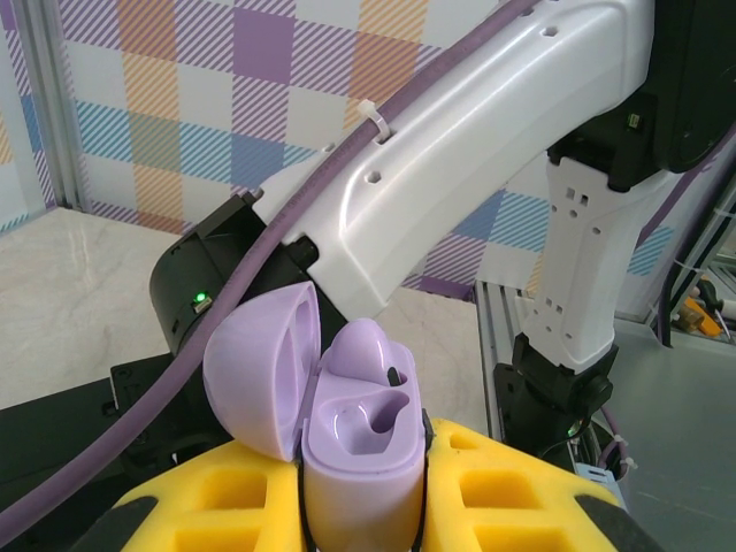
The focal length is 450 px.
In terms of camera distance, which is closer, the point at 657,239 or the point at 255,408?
the point at 255,408

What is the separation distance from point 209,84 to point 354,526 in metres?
0.739

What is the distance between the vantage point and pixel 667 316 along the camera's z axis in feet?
2.288

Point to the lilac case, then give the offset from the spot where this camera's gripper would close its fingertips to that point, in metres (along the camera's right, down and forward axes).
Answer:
[357,443], offset (-0.002, -0.007, -0.015)

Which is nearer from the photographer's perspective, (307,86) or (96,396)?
(96,396)

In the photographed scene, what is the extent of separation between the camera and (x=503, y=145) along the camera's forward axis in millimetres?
187

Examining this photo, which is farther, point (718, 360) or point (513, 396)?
point (718, 360)

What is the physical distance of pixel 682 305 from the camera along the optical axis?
0.739 metres

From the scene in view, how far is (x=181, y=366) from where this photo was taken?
0.491ft

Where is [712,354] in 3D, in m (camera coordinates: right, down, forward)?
(0.542, 0.119, 0.689)

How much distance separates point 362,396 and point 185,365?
9.0 centimetres

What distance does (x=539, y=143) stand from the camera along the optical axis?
197mm

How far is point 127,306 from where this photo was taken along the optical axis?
22.48 inches

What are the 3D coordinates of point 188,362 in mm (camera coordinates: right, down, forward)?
(-58, 28, 149)

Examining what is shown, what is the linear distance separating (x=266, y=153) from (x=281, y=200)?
58.7 centimetres

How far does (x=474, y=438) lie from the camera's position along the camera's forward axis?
0.266 feet

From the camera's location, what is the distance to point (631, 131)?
0.234 m

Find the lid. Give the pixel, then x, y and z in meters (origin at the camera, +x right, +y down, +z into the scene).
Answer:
(265, 362), at (-0.015, 0.013, 0.069)

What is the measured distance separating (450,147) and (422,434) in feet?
0.421
